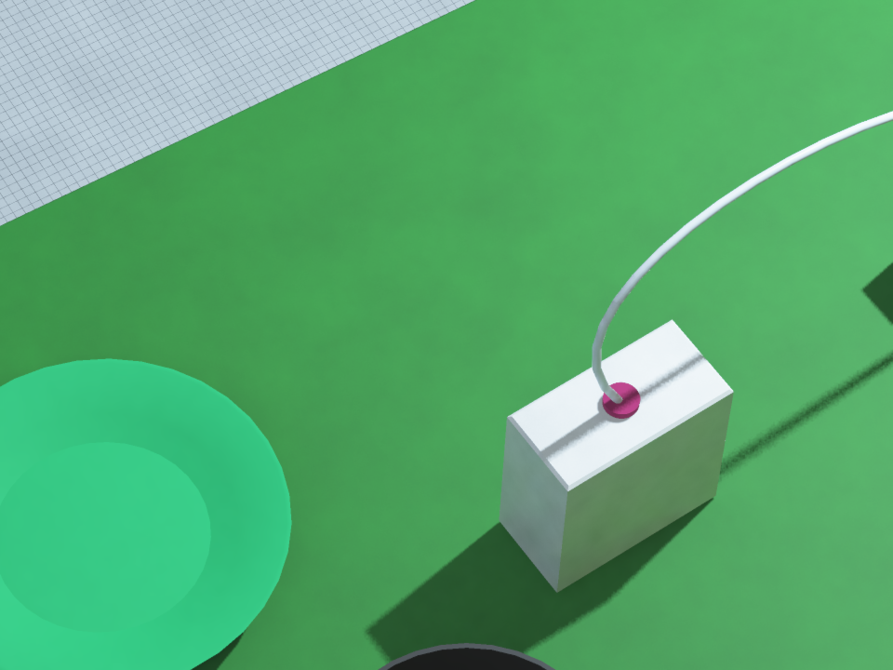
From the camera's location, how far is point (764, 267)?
2.43m

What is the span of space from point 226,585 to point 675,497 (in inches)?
10.85

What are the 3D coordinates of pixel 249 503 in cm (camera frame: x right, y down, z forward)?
(-11.9, 10.2, 231.5)

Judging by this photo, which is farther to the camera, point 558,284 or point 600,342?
point 558,284

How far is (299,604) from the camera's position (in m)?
2.29

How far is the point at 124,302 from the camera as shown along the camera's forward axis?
2.40 metres

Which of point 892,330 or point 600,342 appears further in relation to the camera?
point 892,330

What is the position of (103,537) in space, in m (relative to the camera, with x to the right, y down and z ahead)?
(-0.207, 0.122, 2.310)

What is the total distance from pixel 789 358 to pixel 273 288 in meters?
0.33

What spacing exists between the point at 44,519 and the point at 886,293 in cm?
55.2

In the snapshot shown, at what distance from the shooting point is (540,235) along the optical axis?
244.1cm

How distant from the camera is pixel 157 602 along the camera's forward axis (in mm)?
2287

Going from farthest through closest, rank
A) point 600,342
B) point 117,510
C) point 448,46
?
point 448,46
point 117,510
point 600,342

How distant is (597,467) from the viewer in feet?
7.23

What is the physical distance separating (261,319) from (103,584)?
213mm

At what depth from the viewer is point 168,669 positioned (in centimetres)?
224.5

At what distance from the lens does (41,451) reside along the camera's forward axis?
2.34 metres

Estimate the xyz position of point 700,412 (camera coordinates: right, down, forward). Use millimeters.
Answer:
(149, 45, 2230)

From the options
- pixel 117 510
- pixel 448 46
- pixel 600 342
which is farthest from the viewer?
pixel 448 46

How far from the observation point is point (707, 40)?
252.7 centimetres

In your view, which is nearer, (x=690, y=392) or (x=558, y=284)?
(x=690, y=392)

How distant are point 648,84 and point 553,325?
20.0 cm

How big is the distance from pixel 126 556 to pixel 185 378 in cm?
12.1
